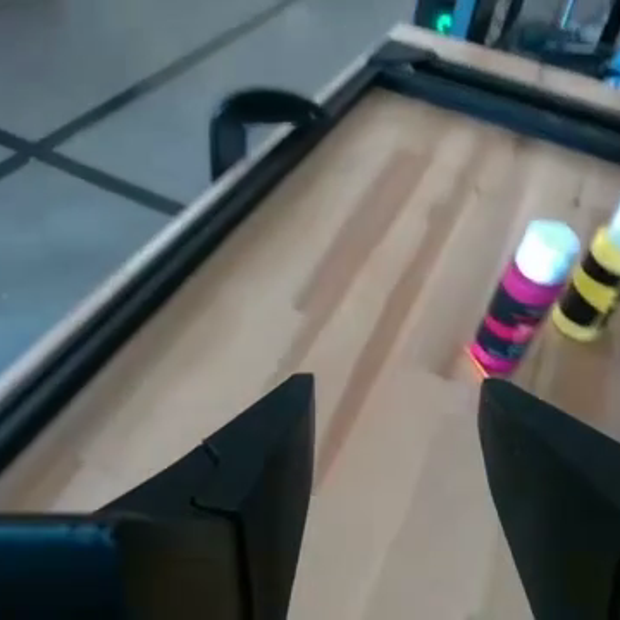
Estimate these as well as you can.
Input: How far left or right of the fingertips is the handle near 260,105 (meters)? Tell me briefly.
Output: It comes to 0.085 m left.
Input: The handle near 260,105: how far in front of the fingers, along the direction the hand points (meters)? Tell me briefly.
Output: Around 0.397 m to go.
Input: State the up/down offset of the handle near 260,105 from the gripper's pointing line in the gripper's frame. [meters] Tell me briefly.
Output: 0.061 m up.
